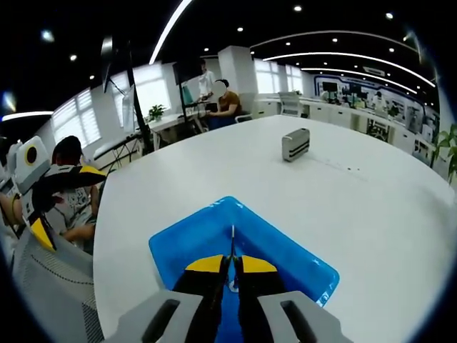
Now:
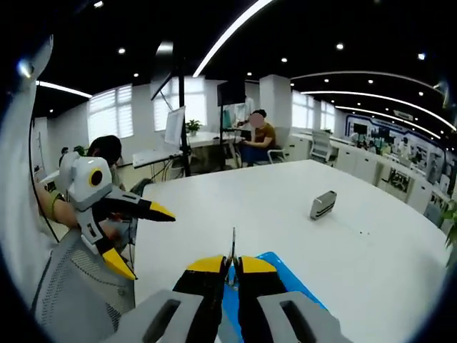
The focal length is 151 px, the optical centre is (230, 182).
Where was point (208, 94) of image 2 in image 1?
[167, 78]
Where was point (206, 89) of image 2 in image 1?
[165, 74]
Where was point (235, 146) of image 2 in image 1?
[202, 120]
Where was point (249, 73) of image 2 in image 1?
[206, 49]
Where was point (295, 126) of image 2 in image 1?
[261, 92]
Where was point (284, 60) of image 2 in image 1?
[240, 29]
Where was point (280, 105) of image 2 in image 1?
[242, 74]
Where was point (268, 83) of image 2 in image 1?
[227, 55]
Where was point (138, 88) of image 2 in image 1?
[97, 89]
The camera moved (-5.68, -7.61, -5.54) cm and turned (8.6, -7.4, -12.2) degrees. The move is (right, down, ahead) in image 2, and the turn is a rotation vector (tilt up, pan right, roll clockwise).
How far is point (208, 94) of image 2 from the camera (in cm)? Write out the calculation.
Match in image 1: (167, 78)
Lens distortion: too large to triangulate
Depth by eye ≈ 386.4 cm
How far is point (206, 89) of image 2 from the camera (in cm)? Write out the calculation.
Match in image 1: (165, 74)
Lens distortion: too large to triangulate
Depth by eye ≈ 378.1 cm
